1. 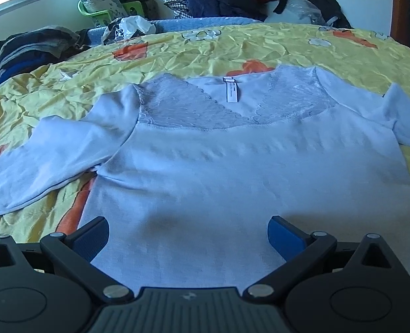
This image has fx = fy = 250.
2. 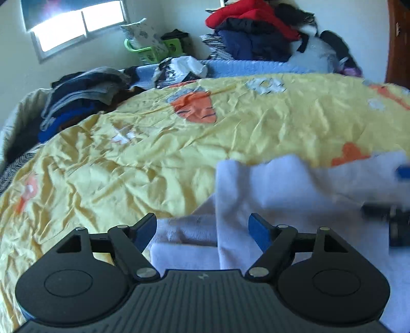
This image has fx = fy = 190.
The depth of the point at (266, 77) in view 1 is 323 millimeters.
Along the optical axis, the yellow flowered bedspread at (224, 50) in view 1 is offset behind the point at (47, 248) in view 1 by 374 millimeters.
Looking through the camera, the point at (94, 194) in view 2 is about 229 millimeters away.
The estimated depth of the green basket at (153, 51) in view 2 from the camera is 1498 millimeters.
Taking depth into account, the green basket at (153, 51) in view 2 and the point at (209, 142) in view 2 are 1691 millimeters apart.
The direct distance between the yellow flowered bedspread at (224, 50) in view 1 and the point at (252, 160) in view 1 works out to 331 millimeters.
